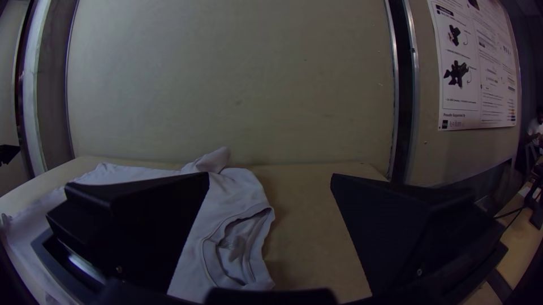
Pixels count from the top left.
1. Estimate the distance between the camera and the spot at (225,286). I need it in m.
about 0.159 m
2. Estimate the distance between the camera and the collar at (234,248). I need it in m.
about 0.211 m
3. Estimate the distance between the camera and the spot at (422,35). I need it in m.
about 0.462 m
4. Estimate the distance between the camera and the spot at (353,54). I need it in m.
about 0.516 m
5. Estimate the distance between the camera and the spot at (386,14). I need it in m.
about 0.482 m
